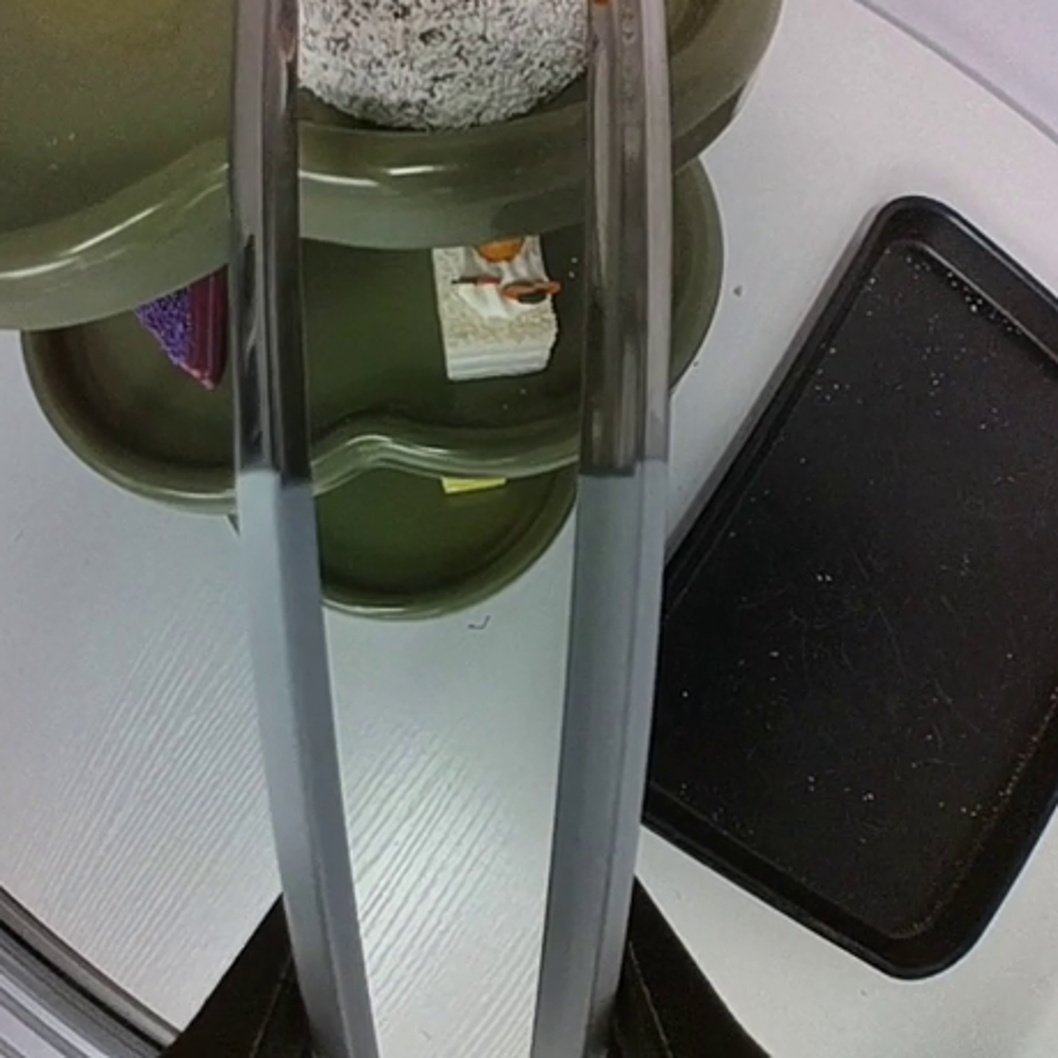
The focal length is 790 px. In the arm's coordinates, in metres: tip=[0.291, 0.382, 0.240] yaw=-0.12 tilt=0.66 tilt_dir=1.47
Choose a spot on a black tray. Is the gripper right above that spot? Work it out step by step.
Black tray: pixel (907, 591)
Going straight down, the gripper lands at: (473, 738)
Offset right in the picture ≈ 0.208 m
Offset up in the picture ≈ 0.055 m
Picture right, in the arm's axes = (cos(yaw), sin(yaw)) = (cos(-0.12), sin(-0.12)) = (0.993, -0.120)
Picture up, in the arm's axes = (-sin(yaw), cos(yaw)) = (0.120, 0.993)
Move = offset right × picture right + offset up × picture up = 0.208 × (0.993, -0.120) + 0.055 × (0.120, 0.993) = (0.213, 0.030) m
New position = tip + move = (0.291, 0.382) + (0.213, 0.030) = (0.504, 0.412) m
Length of the move = √(0.213² + 0.030²) = 0.215 m
Lined up (within 0.02 m)? 0.215 ≥ 0.02, so no
